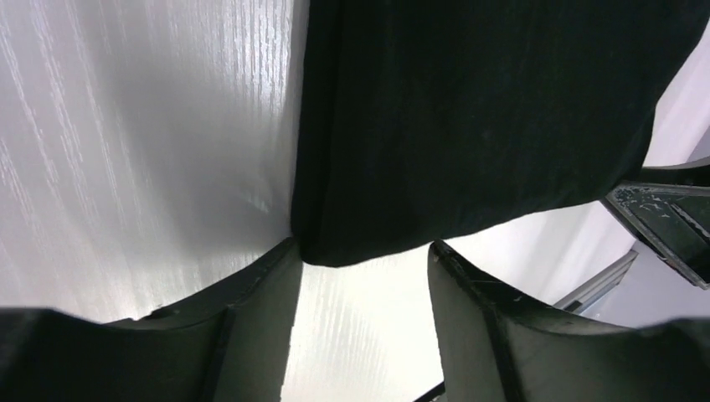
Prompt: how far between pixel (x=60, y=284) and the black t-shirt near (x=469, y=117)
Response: Just about 15.9 centimetres.

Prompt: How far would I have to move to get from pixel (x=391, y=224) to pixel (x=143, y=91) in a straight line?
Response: 10.5 centimetres or so.

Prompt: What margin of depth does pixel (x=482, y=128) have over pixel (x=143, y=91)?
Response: That's about 7.5 centimetres.

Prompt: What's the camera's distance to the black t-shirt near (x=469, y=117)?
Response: 16.0 centimetres.

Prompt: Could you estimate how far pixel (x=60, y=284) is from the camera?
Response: It's 10.4 centimetres away.

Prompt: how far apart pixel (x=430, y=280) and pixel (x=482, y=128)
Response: Roughly 7.7 centimetres.

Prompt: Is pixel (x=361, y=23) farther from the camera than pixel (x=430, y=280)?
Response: Nope

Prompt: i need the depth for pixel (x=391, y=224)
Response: 16.2 centimetres.

